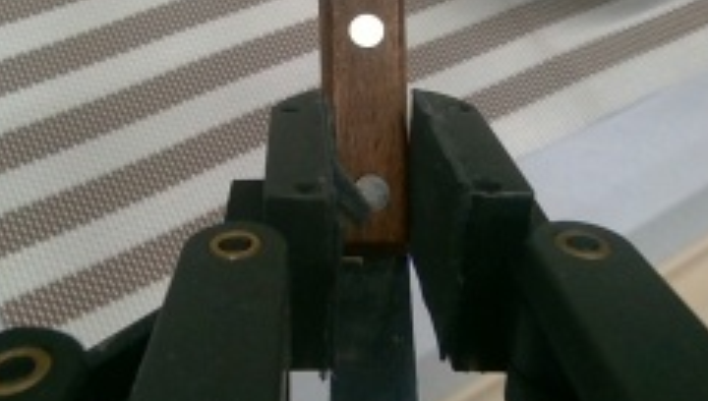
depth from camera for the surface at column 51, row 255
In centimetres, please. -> 16.7 centimetres
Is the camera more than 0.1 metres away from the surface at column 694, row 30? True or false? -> true
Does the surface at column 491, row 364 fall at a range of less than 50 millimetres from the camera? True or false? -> false
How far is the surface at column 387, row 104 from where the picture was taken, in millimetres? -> 97 millimetres
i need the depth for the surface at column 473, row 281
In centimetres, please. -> 7.6 centimetres
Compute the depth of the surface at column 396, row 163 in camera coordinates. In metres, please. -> 0.097 metres
